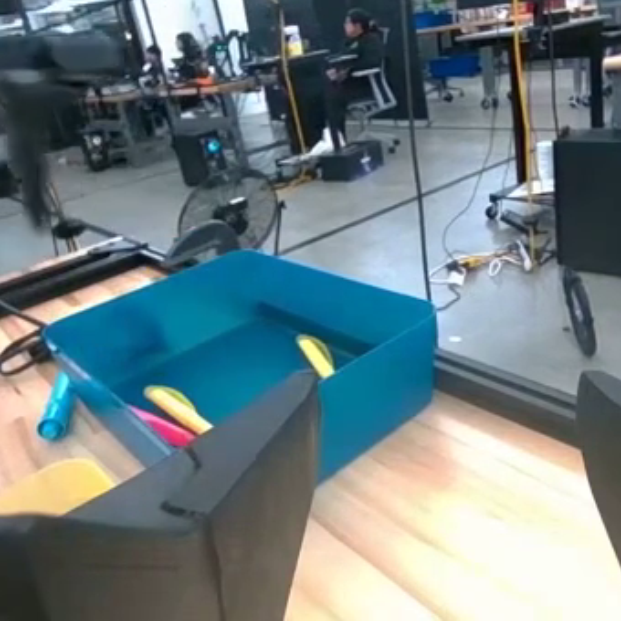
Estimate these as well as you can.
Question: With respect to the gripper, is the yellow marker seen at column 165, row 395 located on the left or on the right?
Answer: Left.

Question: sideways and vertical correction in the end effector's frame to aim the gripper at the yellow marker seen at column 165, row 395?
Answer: Left 0.179 metres, down 0.162 metres.

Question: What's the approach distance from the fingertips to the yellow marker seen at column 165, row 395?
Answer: Roughly 0.282 metres.

